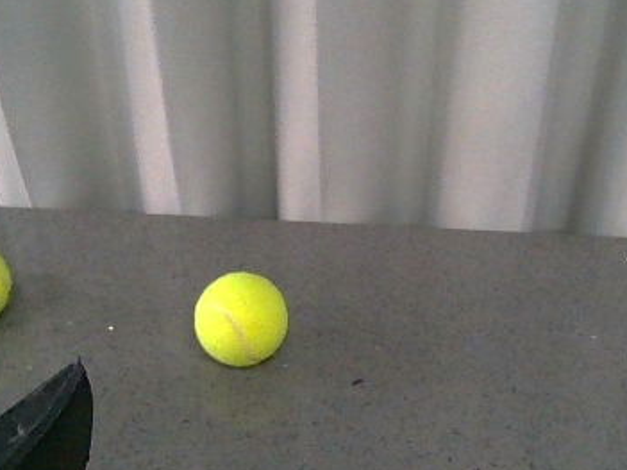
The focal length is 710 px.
Prompt: Tell me the distance from the viewpoint to the surface at x=161, y=313.
Response: 58.5 cm

Prompt: How far back from the lens is the surface at x=626, y=299?
Response: 61.0 cm

Prompt: What's the difference between how far the surface at x=211, y=243 is and how far the surface at x=124, y=417 is from the camera?
Response: 20.0 cm

Prompt: is the surface at x=225, y=338 behind the surface at x=66, y=374 depth-wise
Response: Yes

Prompt: depth from camera for the surface at x=0, y=11
Response: 61.7 cm

Prompt: dist the surface at x=66, y=374 to the surface at x=626, y=299?
Response: 59.9 cm

Prompt: How far does the surface at x=124, y=417 sit from the surface at x=225, y=338?
Response: 8.6 cm

